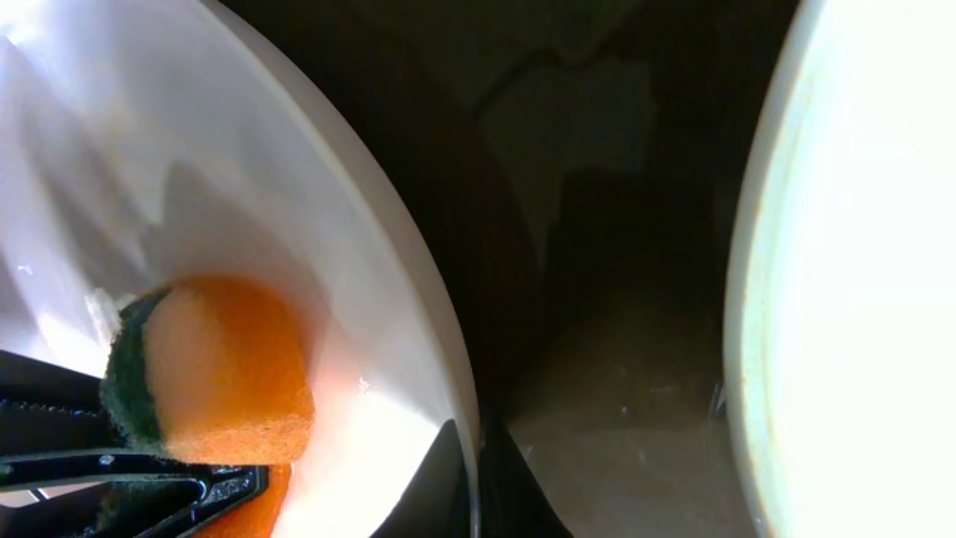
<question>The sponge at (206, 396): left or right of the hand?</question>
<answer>left</answer>
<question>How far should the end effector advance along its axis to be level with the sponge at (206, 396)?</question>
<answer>approx. 0.4 in</answer>
